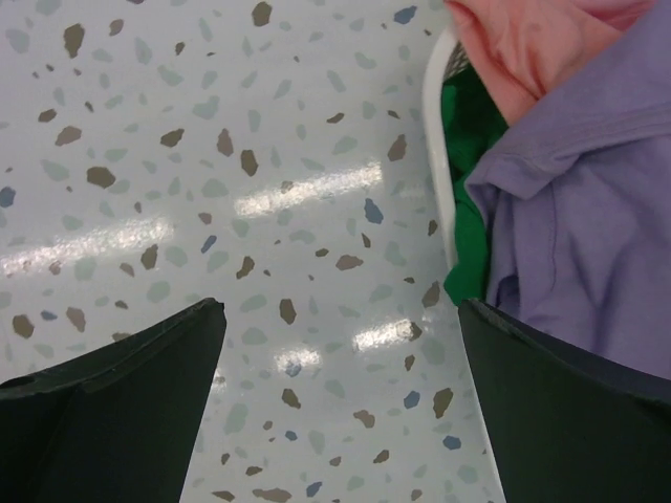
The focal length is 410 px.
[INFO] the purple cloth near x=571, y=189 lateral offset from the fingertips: right 4.6 inches
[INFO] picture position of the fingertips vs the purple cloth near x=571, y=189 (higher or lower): lower
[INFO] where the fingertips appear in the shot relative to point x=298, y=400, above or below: above
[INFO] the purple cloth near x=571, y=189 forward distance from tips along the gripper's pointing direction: 3.0 inches
